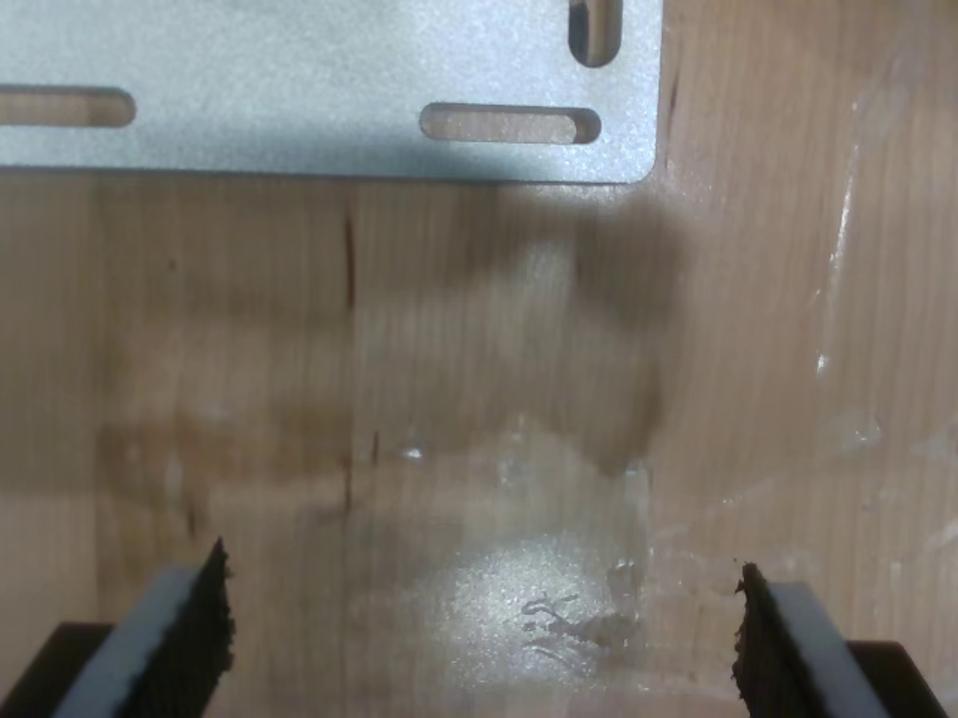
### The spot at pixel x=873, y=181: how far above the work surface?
It's 0.0 cm up.

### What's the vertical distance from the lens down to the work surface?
It's 16.1 cm up.

